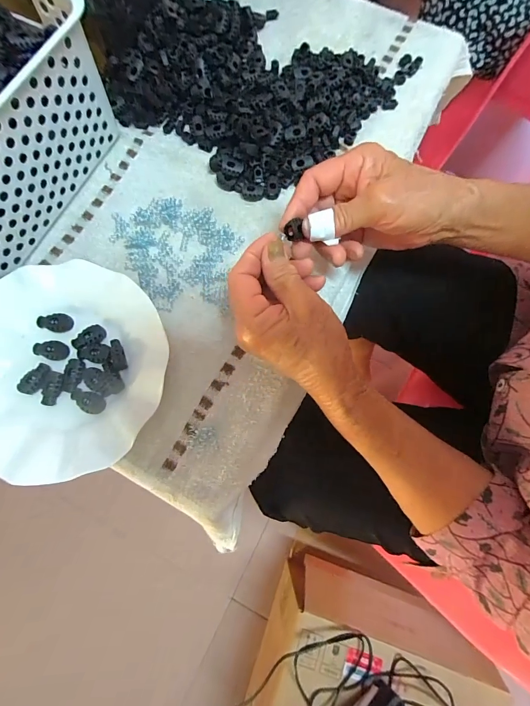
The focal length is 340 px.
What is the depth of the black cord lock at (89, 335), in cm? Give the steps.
Endpoints: (71, 340), (106, 332)
Actual span ≈ 3.2 cm
Span in pixels = √((106 - 71)² + (340 - 332)²) = 36 px
Distance from the camera = focal length × actual span / span in pixels = 340 × 3.2 / 36 = 30.2 cm
